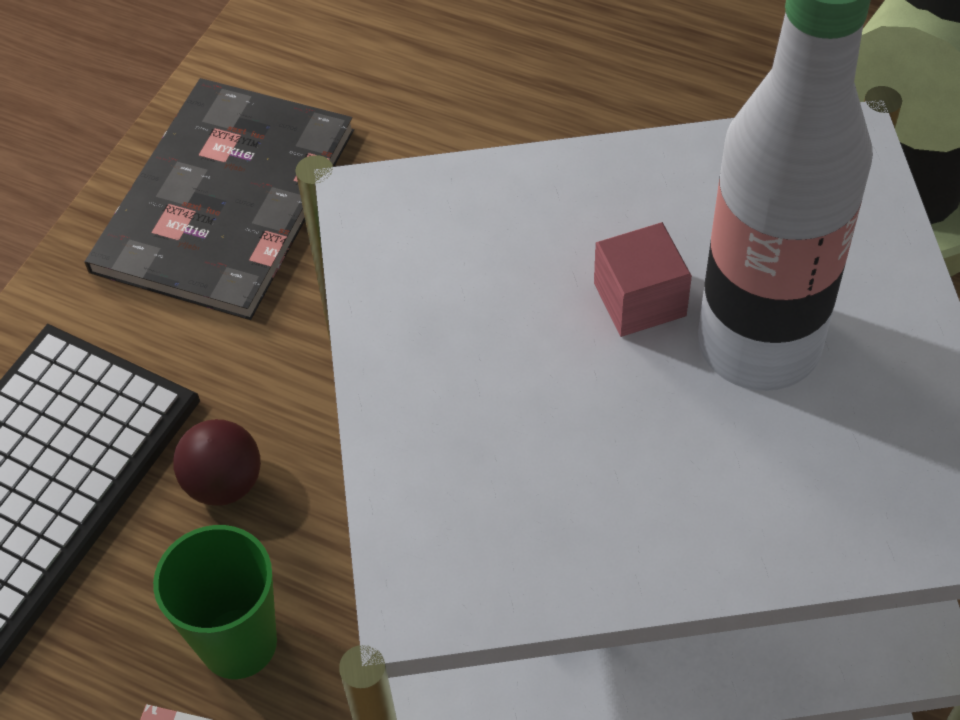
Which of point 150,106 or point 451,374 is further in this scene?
point 150,106

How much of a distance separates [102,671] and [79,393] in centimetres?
20.1

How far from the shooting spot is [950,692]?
2.627 ft

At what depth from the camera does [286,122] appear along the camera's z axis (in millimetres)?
1220

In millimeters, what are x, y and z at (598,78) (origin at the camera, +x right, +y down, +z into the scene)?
(94, -224, 1255)

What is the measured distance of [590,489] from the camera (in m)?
0.717

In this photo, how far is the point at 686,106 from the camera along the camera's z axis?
48.64 inches

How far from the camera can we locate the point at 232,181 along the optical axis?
1.189 m

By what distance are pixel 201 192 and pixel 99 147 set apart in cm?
100.6

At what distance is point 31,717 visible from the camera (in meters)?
0.972

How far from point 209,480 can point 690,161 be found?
1.261ft

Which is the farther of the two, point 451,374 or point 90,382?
point 90,382

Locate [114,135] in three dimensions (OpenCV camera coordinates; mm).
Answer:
(-497, -305, 2139)

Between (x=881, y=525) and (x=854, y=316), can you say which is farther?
(x=854, y=316)

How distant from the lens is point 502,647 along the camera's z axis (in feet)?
2.217

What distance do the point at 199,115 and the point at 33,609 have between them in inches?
16.62

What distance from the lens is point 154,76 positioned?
2.199m
